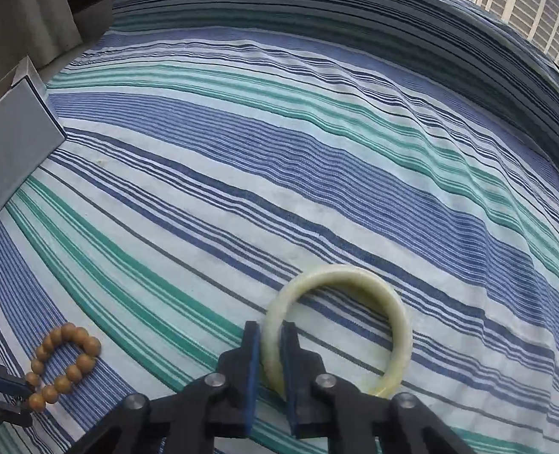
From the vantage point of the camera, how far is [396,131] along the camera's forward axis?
18.9cm

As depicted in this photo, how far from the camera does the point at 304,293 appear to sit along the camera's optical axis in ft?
0.406

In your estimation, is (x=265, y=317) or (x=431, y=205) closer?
(x=265, y=317)

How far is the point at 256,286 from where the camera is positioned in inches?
5.15

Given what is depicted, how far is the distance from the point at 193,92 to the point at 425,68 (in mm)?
274

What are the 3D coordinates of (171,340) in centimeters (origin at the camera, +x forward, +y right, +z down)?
(11.7, -5.5, 5.7)

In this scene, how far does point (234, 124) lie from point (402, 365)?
0.631 feet

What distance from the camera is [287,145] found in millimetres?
177

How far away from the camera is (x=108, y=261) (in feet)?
0.449

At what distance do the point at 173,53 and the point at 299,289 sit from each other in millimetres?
339

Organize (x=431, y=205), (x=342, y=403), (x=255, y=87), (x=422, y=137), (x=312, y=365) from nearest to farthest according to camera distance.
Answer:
(x=342, y=403) < (x=312, y=365) < (x=431, y=205) < (x=422, y=137) < (x=255, y=87)

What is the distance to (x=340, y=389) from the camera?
6.9cm

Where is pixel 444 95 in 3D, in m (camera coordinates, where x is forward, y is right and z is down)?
(0.227, 0.186, -0.155)

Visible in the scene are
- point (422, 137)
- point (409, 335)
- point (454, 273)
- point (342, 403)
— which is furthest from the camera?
point (422, 137)

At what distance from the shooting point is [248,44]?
26.9 cm

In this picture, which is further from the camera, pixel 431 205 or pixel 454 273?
pixel 431 205

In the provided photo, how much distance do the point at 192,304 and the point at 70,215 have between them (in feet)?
0.427

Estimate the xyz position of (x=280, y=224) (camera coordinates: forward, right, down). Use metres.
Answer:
(0.148, 0.001, -0.001)

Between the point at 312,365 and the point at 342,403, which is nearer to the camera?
the point at 342,403

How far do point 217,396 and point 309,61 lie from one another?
295 mm

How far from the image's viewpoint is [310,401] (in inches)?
2.71

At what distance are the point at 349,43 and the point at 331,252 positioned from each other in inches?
11.64

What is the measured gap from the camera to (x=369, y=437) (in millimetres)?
48
